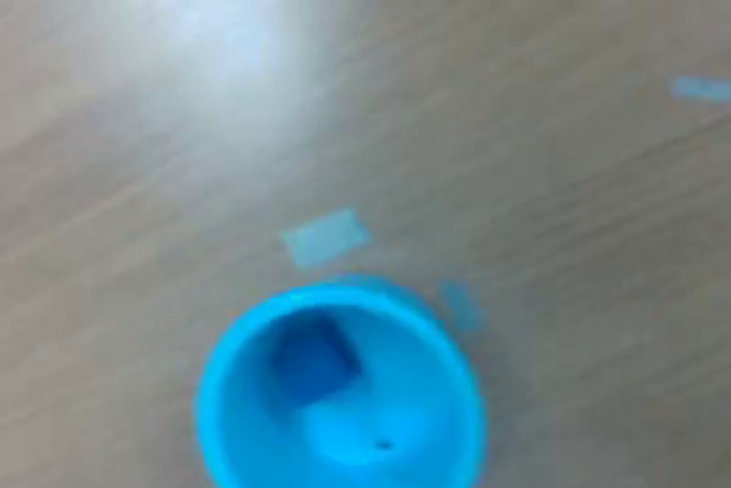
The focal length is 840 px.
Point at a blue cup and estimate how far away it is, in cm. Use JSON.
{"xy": [347, 469], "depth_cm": 35.9}
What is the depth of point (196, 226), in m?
0.352
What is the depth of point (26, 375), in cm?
37.3
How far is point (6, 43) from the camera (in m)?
0.340
